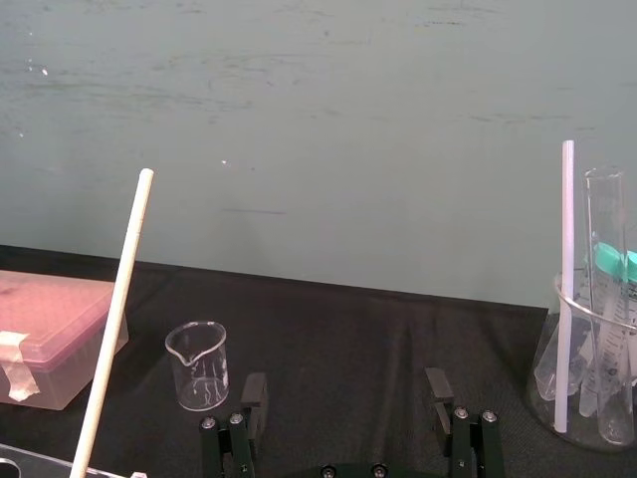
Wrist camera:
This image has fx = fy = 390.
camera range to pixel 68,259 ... 46.3 cm
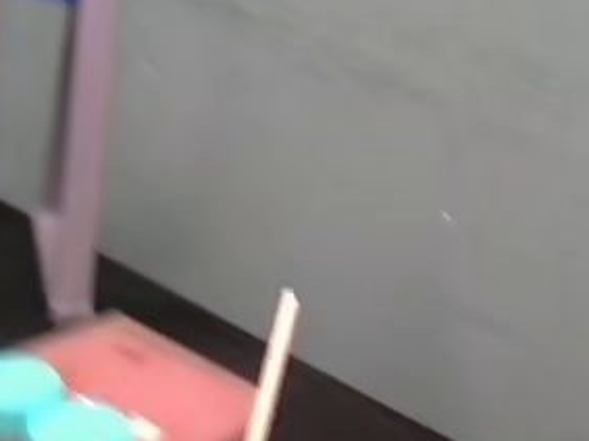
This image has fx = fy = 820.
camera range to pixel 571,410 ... 78.5 cm
